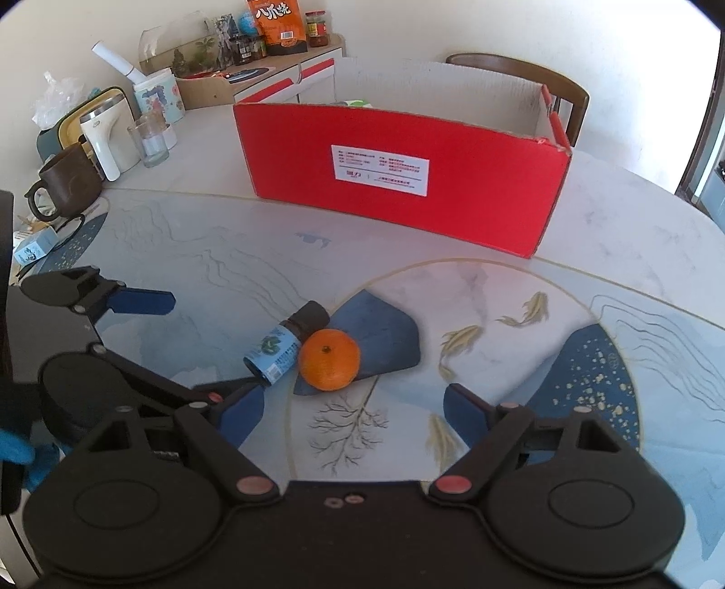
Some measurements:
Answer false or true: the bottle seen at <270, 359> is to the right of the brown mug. true
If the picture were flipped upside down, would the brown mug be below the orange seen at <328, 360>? yes
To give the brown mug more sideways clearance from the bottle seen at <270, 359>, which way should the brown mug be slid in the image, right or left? left
